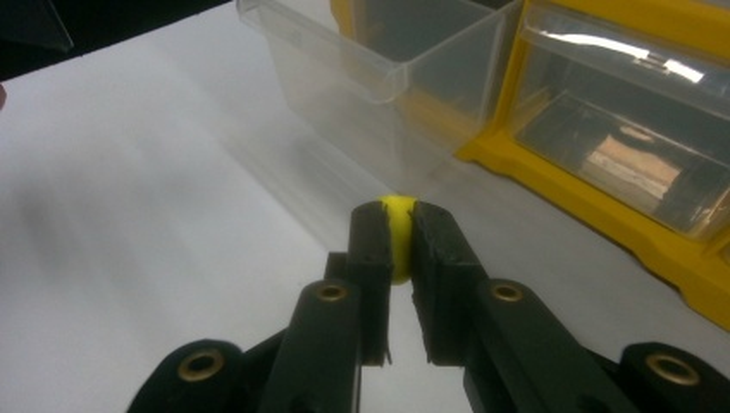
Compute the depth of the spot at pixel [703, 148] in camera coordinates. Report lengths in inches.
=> 6.3
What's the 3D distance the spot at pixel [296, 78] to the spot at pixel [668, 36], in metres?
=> 0.173
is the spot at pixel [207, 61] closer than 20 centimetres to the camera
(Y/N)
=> N
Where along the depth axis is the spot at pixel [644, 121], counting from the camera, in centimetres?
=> 17.1
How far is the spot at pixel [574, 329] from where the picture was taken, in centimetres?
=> 18.2
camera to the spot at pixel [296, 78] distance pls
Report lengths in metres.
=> 0.219
